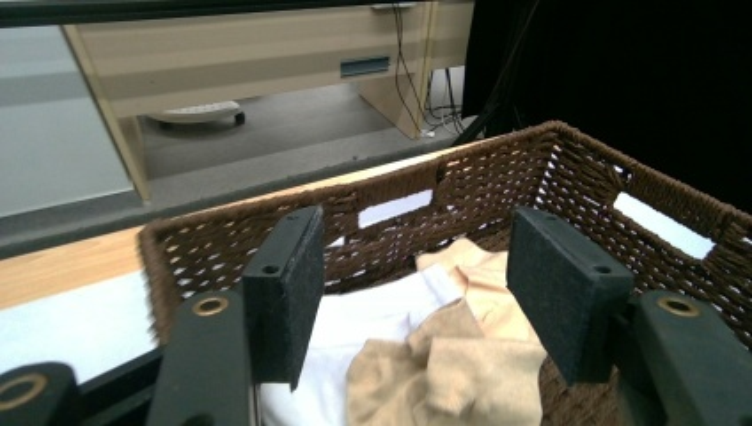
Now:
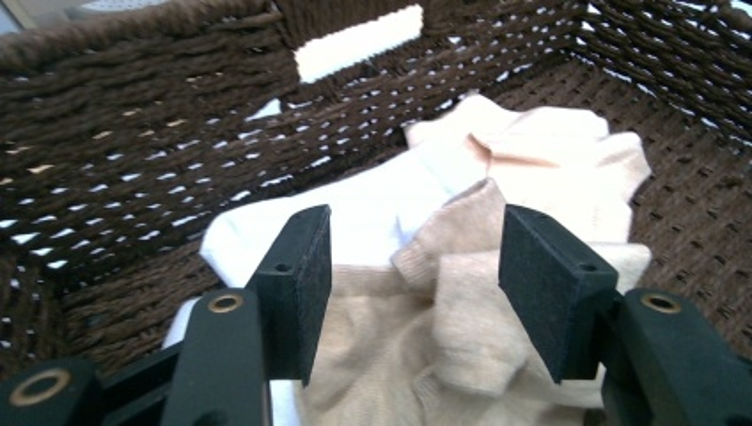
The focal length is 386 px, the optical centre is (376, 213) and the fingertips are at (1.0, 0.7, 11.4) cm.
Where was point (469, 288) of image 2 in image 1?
[447, 356]
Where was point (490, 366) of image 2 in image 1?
[455, 399]
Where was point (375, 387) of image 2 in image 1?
[390, 413]
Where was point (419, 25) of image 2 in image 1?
[429, 199]
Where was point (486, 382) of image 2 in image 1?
[453, 407]
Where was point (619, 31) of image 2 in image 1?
[558, 206]
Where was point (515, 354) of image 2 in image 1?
[468, 393]
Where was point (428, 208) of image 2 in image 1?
[427, 310]
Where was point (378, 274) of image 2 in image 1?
[397, 345]
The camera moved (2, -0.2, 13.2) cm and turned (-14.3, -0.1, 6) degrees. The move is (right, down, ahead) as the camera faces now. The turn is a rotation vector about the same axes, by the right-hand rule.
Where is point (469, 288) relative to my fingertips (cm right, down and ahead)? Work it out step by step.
Same point in image 1: (447, 356)
Lens distortion: small
Without the rotation = (447, 356) rotated by (14.3, 0.1, -6) degrees = (453, 246)
Shift in y = 246 - 288 = -42 px
Pixels from centre = 246 - 213 = 33 px
Depth = (focal length · move down - pixels from centre · move ahead) / shift = (386 · (-0.2) - 33 · 13.2) / (-42) = (-77.2 - 435.6) / (-42) = -512.8 / (-42) = 12.2 cm
Right of the camera = (x - centre x) · depth / focal length = (469 - 376) · 12.2 / 386 = 2.9 cm
Down from the camera = (y - centre y) · depth / focal length = (288 - 213) · 12.2 / 386 = 2.4 cm
From the fingertips = (right, down, depth) - fingertips = (2.9, 2.4, 12.2) - (1.0, 0.7, 11.4) = (1.9, 1.7, 0.8) cm
Between the fingers? no
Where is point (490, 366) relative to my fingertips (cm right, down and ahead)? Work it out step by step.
Same point in image 1: (455, 399)
Lens distortion: small
Without the rotation = (455, 399) rotated by (14.3, 0.1, -6) degrees = (462, 283)
Shift in y = 283 - 366 = -83 px
Pixels from centre = 283 - 213 = 70 px
Depth = (focal length · move down - pixels from centre · move ahead) / shift = (386 · (-0.2) - 70 · 13.2) / (-83) = (-77.2 - 924) / (-83) = -1001.2 / (-83) = 12.1 cm
Right of the camera = (x - centre x) · depth / focal length = (490 - 376) · 12.1 / 386 = 3.6 cm
Down from the camera = (y - centre y) · depth / focal length = (366 - 213) · 12.1 / 386 = 4.8 cm
From the fingertips = (right, down, depth) - fingertips = (3.6, 4.8, 12.1) - (1.0, 0.7, 11.4) = (2.6, 4.1, 0.7) cm
Between the fingers? no
